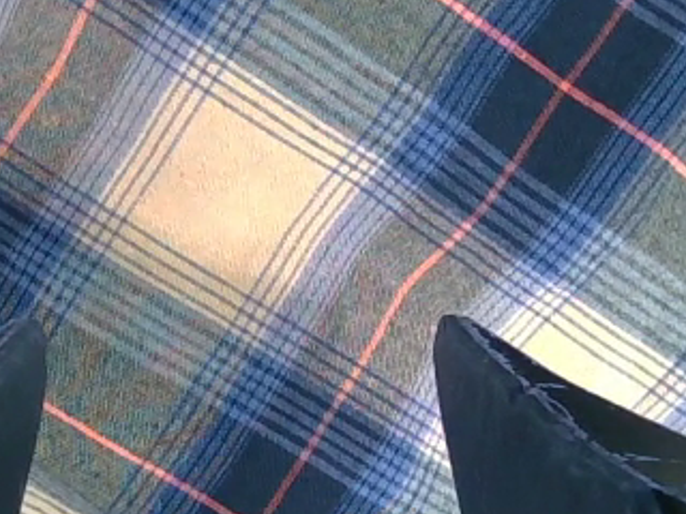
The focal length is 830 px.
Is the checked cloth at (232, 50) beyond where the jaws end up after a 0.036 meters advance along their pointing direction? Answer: yes
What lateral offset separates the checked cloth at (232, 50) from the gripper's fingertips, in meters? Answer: left 0.003
